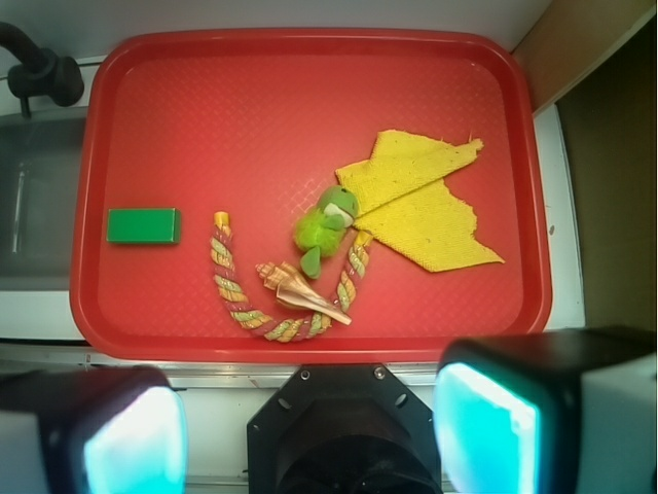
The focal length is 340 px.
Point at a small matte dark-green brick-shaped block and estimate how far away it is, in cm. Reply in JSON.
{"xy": [145, 225], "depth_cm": 28.7}
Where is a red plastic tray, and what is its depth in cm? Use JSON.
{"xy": [309, 72], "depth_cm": 31.2}
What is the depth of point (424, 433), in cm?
25.7
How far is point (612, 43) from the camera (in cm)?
20.7
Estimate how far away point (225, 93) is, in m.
0.310
